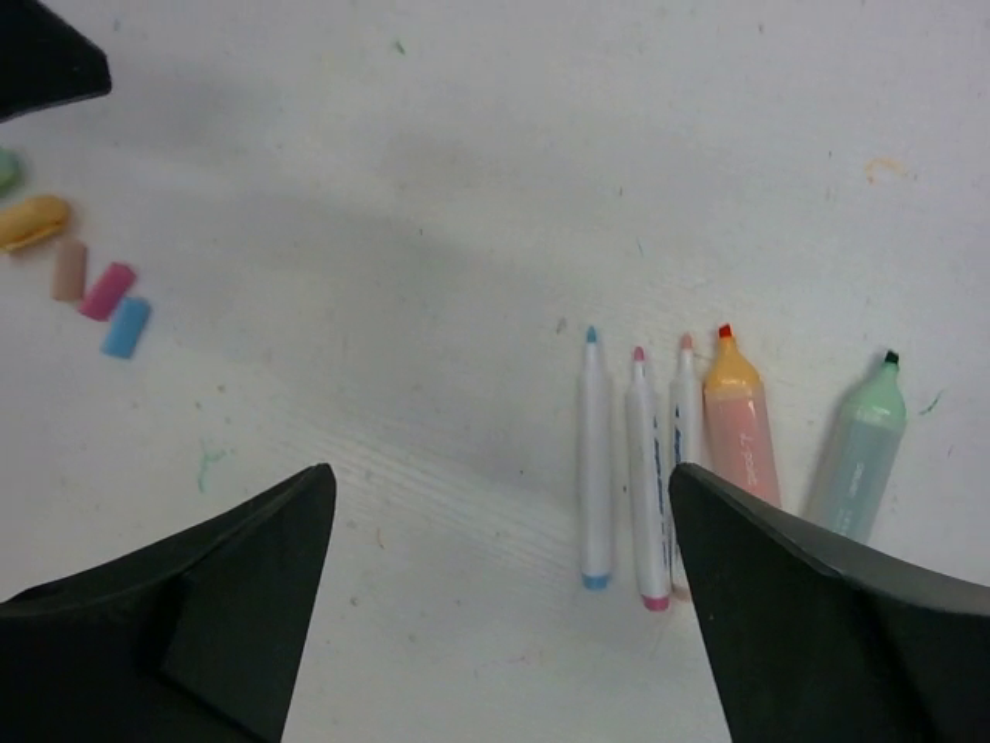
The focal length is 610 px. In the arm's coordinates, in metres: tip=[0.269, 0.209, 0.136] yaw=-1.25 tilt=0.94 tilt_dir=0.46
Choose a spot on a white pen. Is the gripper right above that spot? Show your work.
White pen: at (652, 545)
Where the gripper would land: (555, 436)
Error right in the image ≈ 0.041 m
Error up in the image ≈ -0.046 m
Image right, in the arm's axes = (cos(yaw), sin(yaw)) = (cos(-1.25), sin(-1.25)) = (0.315, -0.949)
Image up, in the arm's axes = (-sin(yaw), cos(yaw)) = (0.949, 0.315)
Move = error right × image right + error up × image up = 0.041 × (0.315, -0.949) + (-0.046) × (0.949, 0.315) = (-0.031, -0.053) m
Target = tip + move = (0.269, 0.209) + (-0.031, -0.053) = (0.238, 0.156) m
Length of the move = √((-0.031)² + (-0.053)²) = 0.061 m
Lined up (within 0.02 m)? 0.061 ≥ 0.02, so no
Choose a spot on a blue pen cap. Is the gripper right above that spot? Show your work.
Blue pen cap: at (129, 321)
Where the gripper would land: (555, 436)
Error right in the image ≈ -0.217 m
Error up in the image ≈ 0.056 m
Image right, in the arm's axes = (cos(yaw), sin(yaw)) = (cos(-1.25), sin(-1.25)) = (0.315, -0.949)
Image up, in the arm's axes = (-sin(yaw), cos(yaw)) = (0.949, 0.315)
Move = error right × image right + error up × image up = -0.217 × (0.315, -0.949) + 0.056 × (0.949, 0.315) = (-0.015, 0.224) m
Target = tip + move = (0.269, 0.209) + (-0.015, 0.224) = (0.254, 0.433) m
Length of the move = √((-0.015)² + 0.224²) = 0.225 m
Lined up (within 0.02 m)? 0.225 ≥ 0.02, so no
